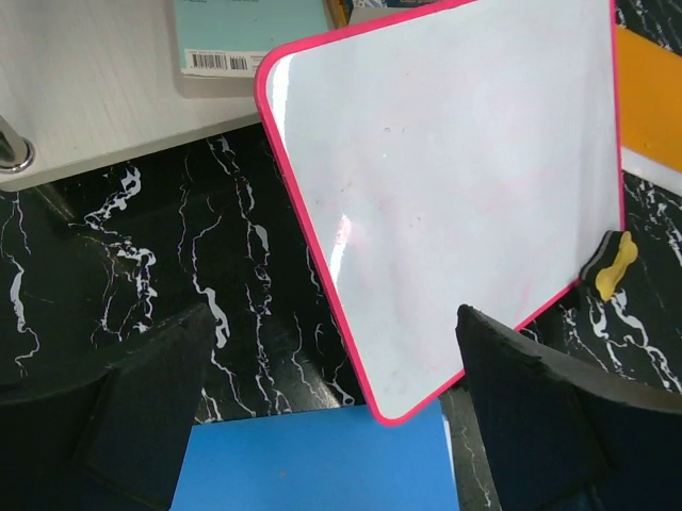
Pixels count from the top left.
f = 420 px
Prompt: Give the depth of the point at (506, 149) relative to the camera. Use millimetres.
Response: 319 mm

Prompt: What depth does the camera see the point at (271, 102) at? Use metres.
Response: 0.228 m

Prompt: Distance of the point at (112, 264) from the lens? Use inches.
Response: 13.6 in

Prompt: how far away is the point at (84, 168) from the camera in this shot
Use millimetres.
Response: 309 mm

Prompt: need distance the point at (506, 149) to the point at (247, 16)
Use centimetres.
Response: 23.9 cm

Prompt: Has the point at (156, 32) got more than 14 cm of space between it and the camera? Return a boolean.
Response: True

